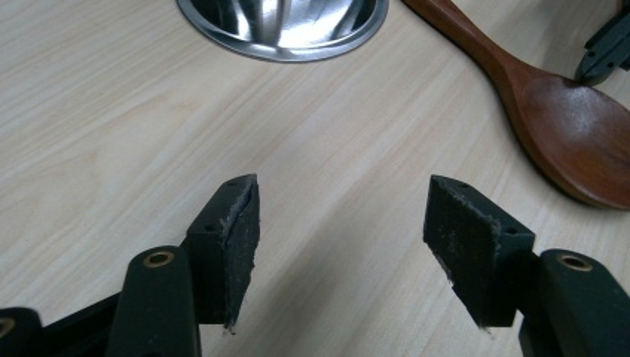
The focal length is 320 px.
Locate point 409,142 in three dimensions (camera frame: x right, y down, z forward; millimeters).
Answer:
(53, -21, 180)

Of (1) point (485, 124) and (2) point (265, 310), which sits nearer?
(2) point (265, 310)

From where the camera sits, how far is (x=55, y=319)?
12.5 centimetres

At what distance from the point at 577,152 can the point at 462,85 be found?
0.239 feet

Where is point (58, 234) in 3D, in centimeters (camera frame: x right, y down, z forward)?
(-11.1, 2.4, 13.8)

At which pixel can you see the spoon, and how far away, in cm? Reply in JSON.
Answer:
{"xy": [572, 140], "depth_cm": 17.7}

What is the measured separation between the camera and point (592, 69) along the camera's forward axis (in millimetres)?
190

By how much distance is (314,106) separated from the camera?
0.183 metres

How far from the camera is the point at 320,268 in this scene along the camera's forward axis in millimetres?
145

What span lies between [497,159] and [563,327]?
5.78 inches

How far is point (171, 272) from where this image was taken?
6.1cm

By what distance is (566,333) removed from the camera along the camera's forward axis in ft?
0.171

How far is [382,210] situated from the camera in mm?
161

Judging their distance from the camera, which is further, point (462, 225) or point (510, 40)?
point (510, 40)

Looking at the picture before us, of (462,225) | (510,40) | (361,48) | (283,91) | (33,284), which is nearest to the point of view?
(462,225)

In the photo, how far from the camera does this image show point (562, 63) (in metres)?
0.225

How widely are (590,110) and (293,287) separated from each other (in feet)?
0.654

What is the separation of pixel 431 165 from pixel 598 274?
118 millimetres
